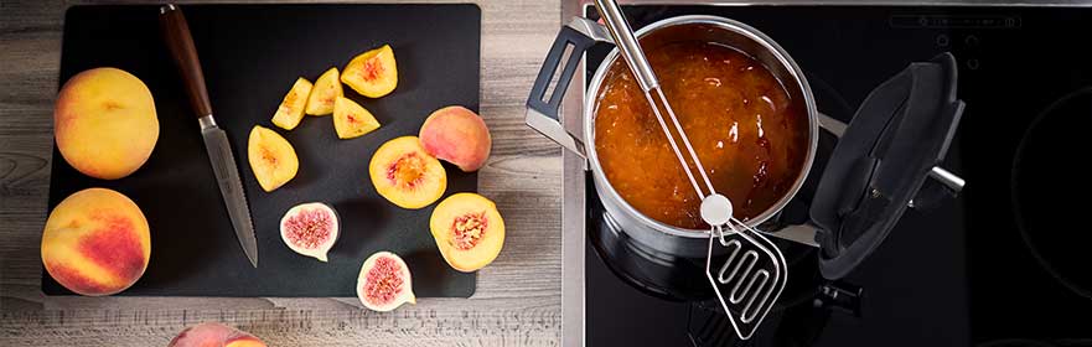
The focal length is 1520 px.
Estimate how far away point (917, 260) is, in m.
1.187
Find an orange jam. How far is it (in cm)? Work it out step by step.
Position in the image: (714, 128)
Edge pixels: (595, 128), (806, 138)
Size in the image = √((806 - 595)² + (138 - 128)²) = 211 px
Actual size ≈ 15.4 cm
Distance = focal length · actual size / size in the image = 1520 · 15.4 / 211 = 110.9 cm
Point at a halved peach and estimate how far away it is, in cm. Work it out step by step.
Position in the image: (467, 231)
Edge pixels: (453, 195), (484, 267)
Size in the image = √((484 - 453)² + (267 - 195)²) = 78 px
Actual size ≈ 6.2 cm
Distance = focal length · actual size / size in the image = 1520 · 6.2 / 78 = 120.8 cm
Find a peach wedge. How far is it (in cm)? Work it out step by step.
Position in the image: (270, 158)
Edge pixels: (255, 125), (283, 185)
Size in the image = √((283 - 255)² + (185 - 125)²) = 66 px
Actual size ≈ 5.3 cm
Distance = focal length · actual size / size in the image = 1520 · 5.3 / 66 = 122.1 cm
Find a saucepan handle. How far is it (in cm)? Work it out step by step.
Position in the image: (568, 68)
Edge pixels: (544, 135), (580, 17)
Size in the image = √((580 - 544)² + (135 - 17)²) = 123 px
Actual size ≈ 8.6 cm
Distance = focal length · actual size / size in the image = 1520 · 8.6 / 123 = 106.3 cm
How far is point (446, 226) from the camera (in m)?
1.202
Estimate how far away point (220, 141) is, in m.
1.234
